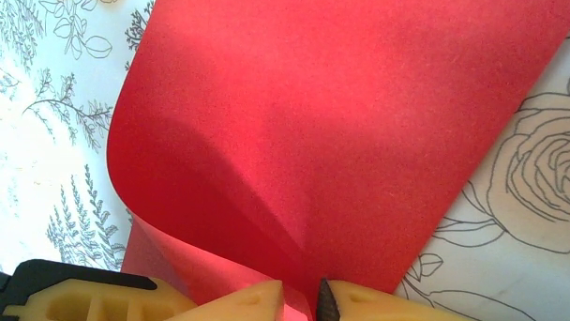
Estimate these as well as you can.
Q1. in gripper frame, up/down to the red paper seen at (323,81)?
a: up by 0.053 metres b: down by 0.053 metres
A1. a

Q2. How much farther forward along the gripper's pointing direction is the red paper seen at (323,81) than the fingertips?
A2. 0.011 metres

Q3. How far laterally do the gripper fingers have to travel to be aligned with the red paper seen at (323,81)?
A3. right by 0.004 metres

